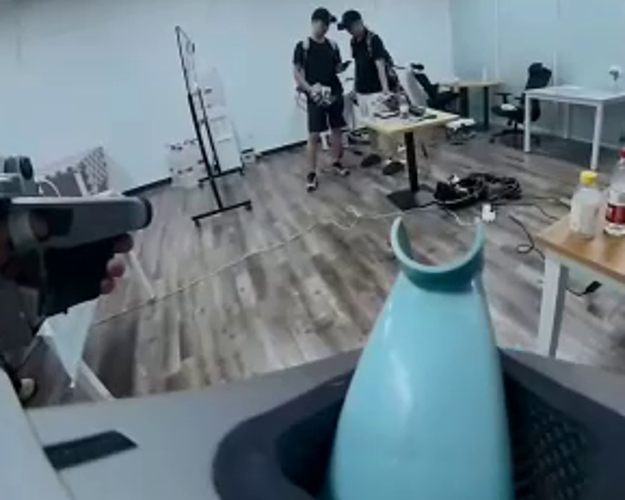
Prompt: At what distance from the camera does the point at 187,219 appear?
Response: Roughly 3.57 m.

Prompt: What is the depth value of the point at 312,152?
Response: It's 3.53 m away.

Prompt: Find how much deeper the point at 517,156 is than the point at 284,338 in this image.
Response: The point at 517,156 is farther by 1.29 m.

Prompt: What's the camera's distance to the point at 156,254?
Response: Somewhere near 3.05 m.

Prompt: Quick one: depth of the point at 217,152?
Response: The depth is 4.61 m.

